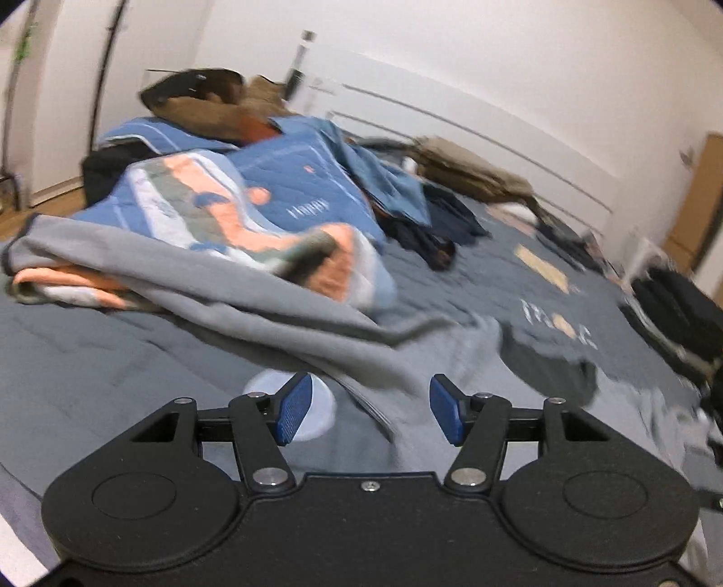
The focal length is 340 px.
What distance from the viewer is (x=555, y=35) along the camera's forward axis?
4.201ft

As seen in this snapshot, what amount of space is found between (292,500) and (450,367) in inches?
11.60

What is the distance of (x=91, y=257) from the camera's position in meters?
0.23

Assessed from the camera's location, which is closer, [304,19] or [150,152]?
[150,152]

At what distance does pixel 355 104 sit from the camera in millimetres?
1628

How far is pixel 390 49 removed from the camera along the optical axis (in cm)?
149.8

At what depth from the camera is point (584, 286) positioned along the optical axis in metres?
0.96

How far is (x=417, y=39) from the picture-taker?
144.6 centimetres

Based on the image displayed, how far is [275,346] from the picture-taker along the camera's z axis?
10.57 inches

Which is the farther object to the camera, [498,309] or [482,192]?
[482,192]

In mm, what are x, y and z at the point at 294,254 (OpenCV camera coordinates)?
(-68, -39, 294)

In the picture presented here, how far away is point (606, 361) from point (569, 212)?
1.50 m

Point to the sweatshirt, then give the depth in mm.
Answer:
(270, 297), 276 mm

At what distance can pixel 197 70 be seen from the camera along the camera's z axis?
667 millimetres

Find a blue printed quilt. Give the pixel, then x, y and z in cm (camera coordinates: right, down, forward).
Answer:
(280,193), at (-14.1, -16.2, 49.8)

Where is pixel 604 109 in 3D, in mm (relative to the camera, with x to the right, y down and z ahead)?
(1386, -1121, 1417)

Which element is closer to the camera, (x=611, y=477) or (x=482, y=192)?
(x=611, y=477)

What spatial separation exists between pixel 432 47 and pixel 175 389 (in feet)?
6.44

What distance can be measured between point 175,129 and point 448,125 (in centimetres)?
138.8
